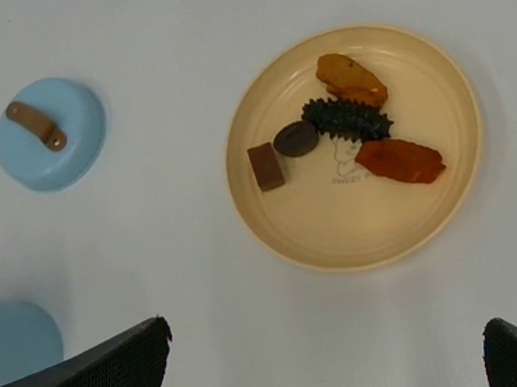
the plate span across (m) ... 0.20
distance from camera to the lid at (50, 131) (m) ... 0.47
